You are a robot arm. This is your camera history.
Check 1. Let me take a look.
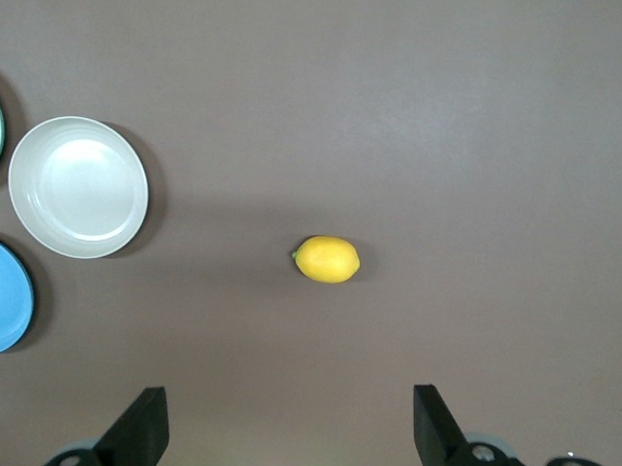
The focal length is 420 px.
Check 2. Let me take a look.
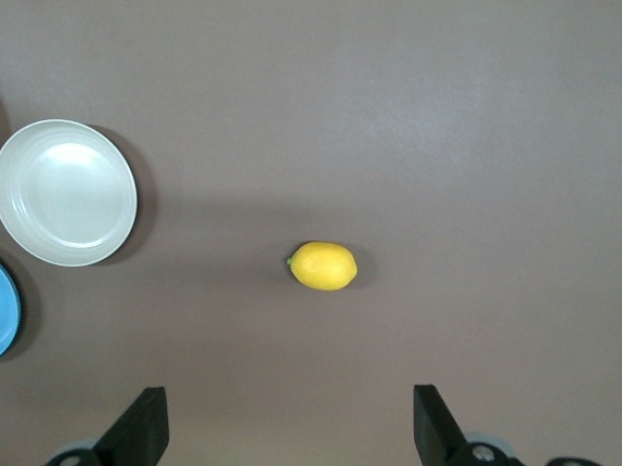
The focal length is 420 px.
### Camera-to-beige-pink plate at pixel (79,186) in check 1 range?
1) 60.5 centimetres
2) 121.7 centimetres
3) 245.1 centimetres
1

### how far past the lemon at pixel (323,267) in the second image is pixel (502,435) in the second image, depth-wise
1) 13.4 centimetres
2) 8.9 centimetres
2

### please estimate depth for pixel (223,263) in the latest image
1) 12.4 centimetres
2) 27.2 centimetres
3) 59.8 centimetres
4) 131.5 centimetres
3

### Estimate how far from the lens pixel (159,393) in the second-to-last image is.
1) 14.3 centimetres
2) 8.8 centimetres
1

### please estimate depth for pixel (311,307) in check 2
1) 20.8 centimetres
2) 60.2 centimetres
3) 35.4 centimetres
2

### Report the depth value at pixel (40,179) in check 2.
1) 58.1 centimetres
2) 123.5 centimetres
1

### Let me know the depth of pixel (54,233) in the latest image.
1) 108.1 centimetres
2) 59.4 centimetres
2

